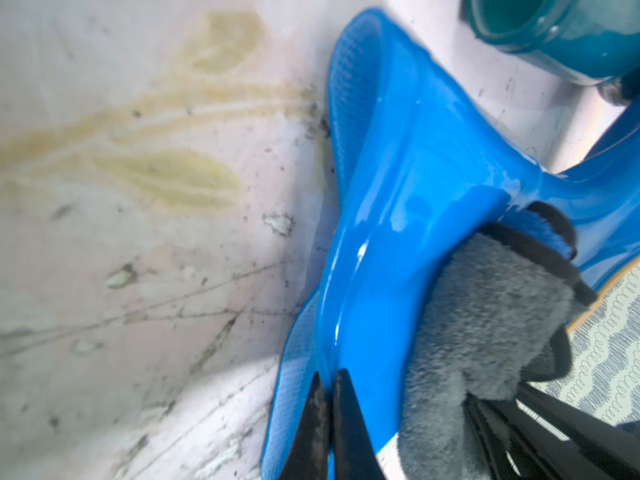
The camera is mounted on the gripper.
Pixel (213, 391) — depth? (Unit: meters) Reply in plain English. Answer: The z-distance from the camera to pixel (213, 391) is 0.091 meters.
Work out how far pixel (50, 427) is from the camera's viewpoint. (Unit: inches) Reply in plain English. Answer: Looking through the camera, pixel (50, 427) is about 2.6 inches away.
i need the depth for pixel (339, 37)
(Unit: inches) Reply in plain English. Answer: The camera is separated from pixel (339, 37) by 2.8 inches.
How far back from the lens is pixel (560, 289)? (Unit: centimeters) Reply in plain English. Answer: Pixel (560, 289) has a depth from the camera of 10.1 centimeters.
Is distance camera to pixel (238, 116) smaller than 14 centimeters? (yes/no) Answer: yes
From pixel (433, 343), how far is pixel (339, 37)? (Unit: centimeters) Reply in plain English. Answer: Measured in 3D, the distance from pixel (433, 343) to pixel (339, 37) is 11.4 centimeters.
